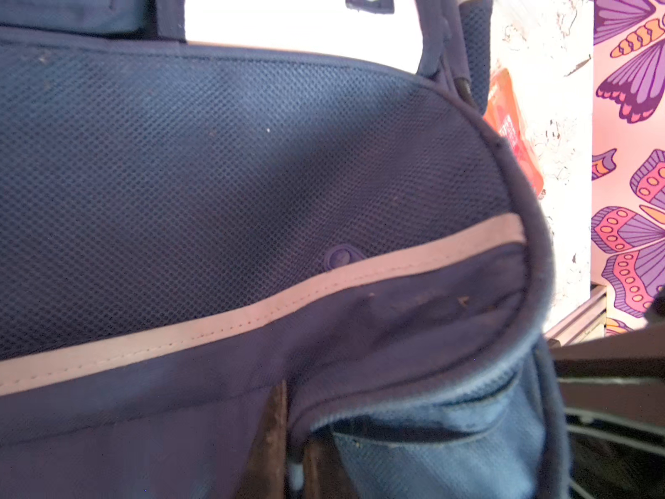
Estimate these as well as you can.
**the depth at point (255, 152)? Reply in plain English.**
The camera depth at point (255, 152) is 89 millimetres.

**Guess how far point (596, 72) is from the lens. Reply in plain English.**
Point (596, 72) has a depth from the camera of 540 millimetres.

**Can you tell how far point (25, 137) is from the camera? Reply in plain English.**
Relative to the camera, point (25, 137) sits at a depth of 67 millimetres.

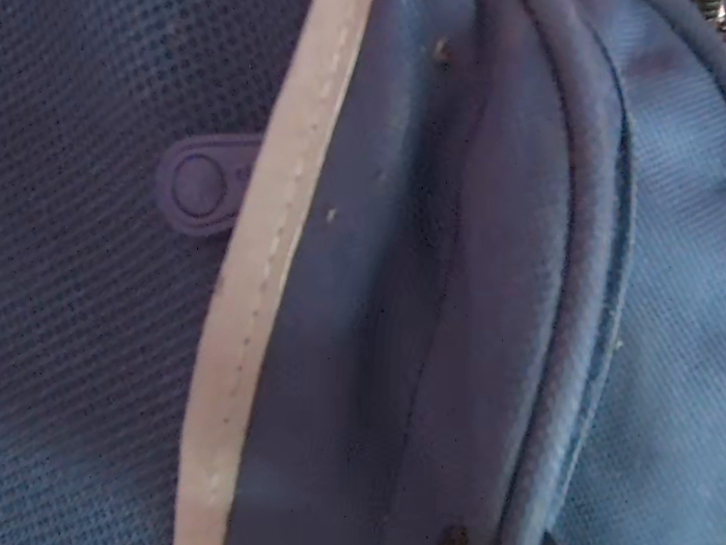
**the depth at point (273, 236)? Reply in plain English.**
The camera depth at point (273, 236) is 111 millimetres.

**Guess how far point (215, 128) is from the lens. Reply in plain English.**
Point (215, 128) has a depth from the camera of 112 millimetres.

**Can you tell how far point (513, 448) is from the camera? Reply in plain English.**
Relative to the camera, point (513, 448) sits at a depth of 87 millimetres.

